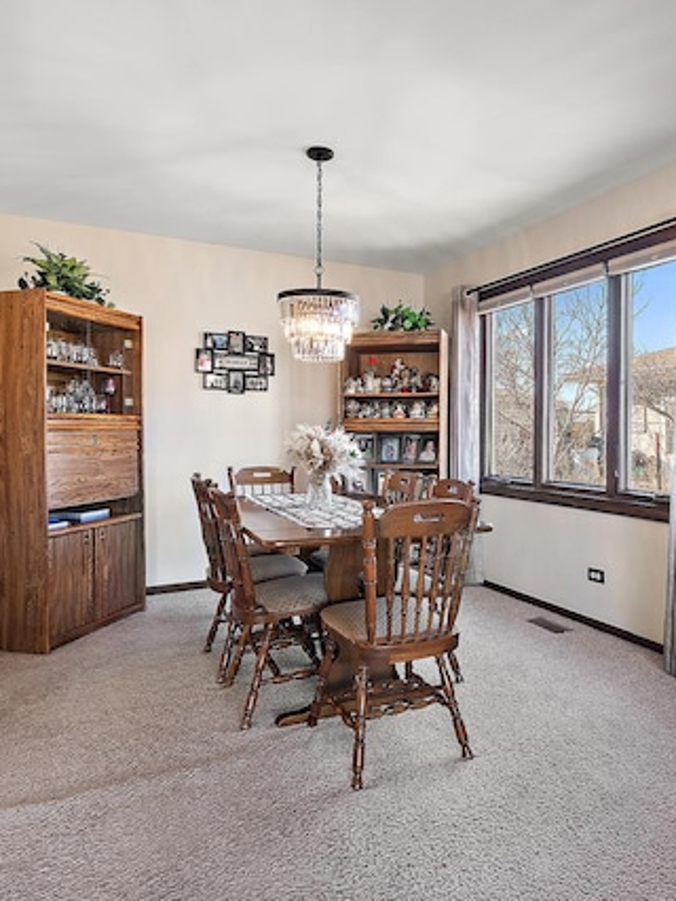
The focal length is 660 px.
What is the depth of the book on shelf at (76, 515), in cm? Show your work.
Edge pixels: (48, 517), (111, 514)
Actual span ≈ 38.9 cm
Apparent span = √((111 - 48)² + (517 - 514)²) = 63 px
Depth = focal length × actual span / apparent span = 660 × 38.9 / 63 = 407.5 cm
